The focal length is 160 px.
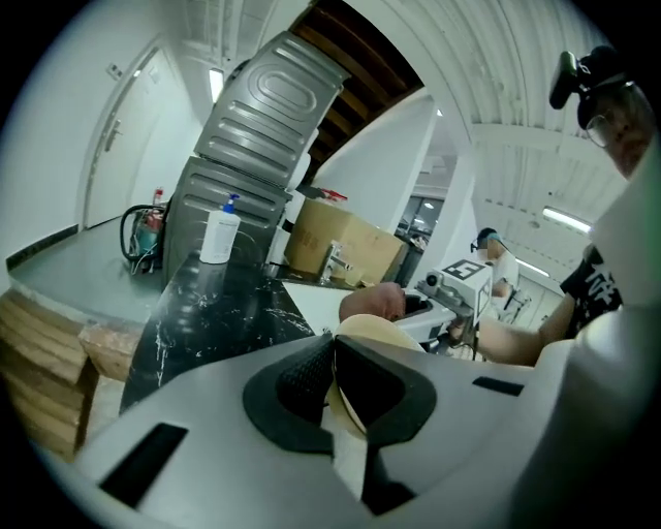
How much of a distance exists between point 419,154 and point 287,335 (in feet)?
5.169

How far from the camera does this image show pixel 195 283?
0.268 metres

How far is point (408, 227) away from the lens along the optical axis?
19.231ft

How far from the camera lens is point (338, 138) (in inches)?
69.56

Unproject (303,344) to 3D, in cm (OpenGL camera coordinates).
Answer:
(-1.8, -5.4, -9.4)

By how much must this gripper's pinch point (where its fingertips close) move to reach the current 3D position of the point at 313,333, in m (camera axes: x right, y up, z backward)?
(-0.044, -0.092, -0.190)

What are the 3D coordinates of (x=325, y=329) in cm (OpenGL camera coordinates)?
(-1.2, -15.5, -34.2)

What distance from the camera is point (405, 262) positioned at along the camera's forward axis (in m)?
2.095

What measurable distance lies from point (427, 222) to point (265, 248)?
6.116 metres

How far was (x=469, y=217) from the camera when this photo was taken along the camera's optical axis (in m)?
1.568

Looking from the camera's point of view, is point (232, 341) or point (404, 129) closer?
point (232, 341)

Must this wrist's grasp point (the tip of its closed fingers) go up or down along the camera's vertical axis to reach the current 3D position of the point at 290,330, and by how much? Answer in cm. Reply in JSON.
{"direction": "down", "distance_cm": 7.8}

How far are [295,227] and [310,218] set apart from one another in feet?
0.659

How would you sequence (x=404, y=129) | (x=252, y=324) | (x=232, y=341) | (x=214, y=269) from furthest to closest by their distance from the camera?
(x=404, y=129) → (x=214, y=269) → (x=252, y=324) → (x=232, y=341)

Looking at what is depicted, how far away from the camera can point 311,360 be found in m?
0.081

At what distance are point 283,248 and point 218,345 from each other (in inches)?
43.63

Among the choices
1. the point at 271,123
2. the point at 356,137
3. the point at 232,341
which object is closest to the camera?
the point at 232,341

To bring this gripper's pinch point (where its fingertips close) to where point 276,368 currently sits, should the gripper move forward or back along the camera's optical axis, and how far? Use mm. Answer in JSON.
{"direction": "back", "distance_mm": 46}

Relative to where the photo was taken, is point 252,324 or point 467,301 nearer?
point 467,301

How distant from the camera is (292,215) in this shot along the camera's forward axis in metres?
1.338

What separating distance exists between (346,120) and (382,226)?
1468 mm

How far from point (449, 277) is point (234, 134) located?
0.880 meters

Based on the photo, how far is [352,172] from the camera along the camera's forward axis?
172.4cm

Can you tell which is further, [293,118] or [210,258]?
[293,118]

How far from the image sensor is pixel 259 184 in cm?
65.2

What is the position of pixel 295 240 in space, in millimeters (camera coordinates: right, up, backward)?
(-246, 152, -1068)

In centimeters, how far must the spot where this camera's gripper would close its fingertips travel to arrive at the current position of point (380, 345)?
3.0
